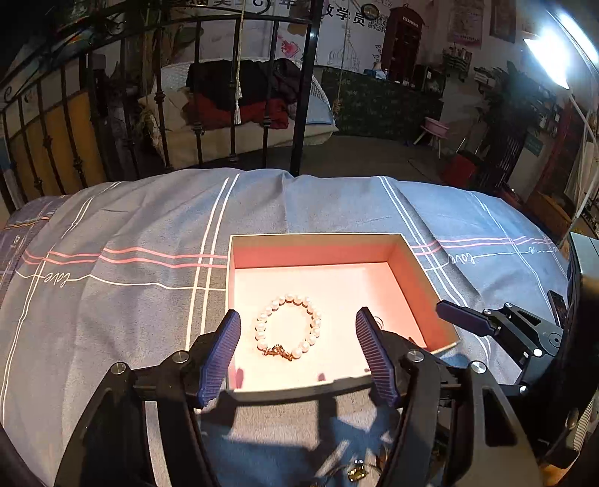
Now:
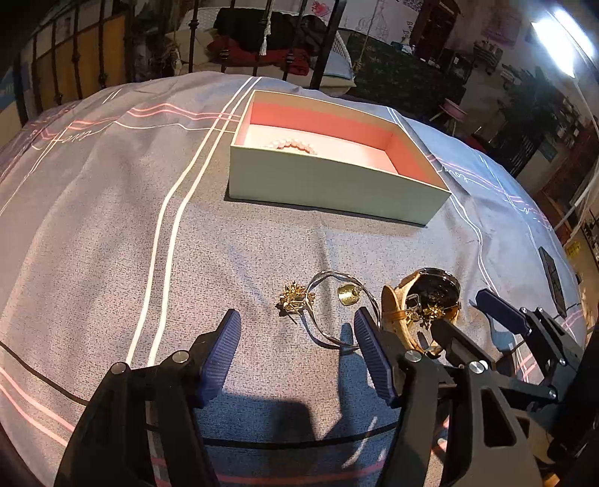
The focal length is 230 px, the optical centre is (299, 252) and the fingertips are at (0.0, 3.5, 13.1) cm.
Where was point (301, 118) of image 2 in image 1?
[291, 254]
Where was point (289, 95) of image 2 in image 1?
[273, 235]
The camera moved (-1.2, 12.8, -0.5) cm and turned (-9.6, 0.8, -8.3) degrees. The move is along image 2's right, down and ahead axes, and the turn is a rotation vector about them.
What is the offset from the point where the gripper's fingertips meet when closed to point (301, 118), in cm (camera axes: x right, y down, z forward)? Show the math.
In image 1: (291, 254)
Lens distortion: too large to triangulate
Estimated depth: about 25.4 cm
Right of the camera: about 0.3 cm
Down from the camera: about -16.8 cm
From the fingertips = (right, down, depth) - fingertips = (0.3, -16.8, 25.4) - (0.0, 3.5, 13.1) = (0.3, -20.3, 12.3) cm
Would the fingertips close on that exact spot? no
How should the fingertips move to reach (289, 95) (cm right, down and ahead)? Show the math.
In image 1: (273, 235)
Lens distortion: too large to triangulate
Estimated depth: about 22.8 cm
Right of the camera: about -1.1 cm
Down from the camera: about -18.6 cm
From the fingertips = (right, down, depth) - fingertips = (-1.1, -18.6, 22.8) - (0.0, 3.5, 13.1) = (-1.1, -22.1, 9.7) cm
Would the fingertips close on that exact spot? no
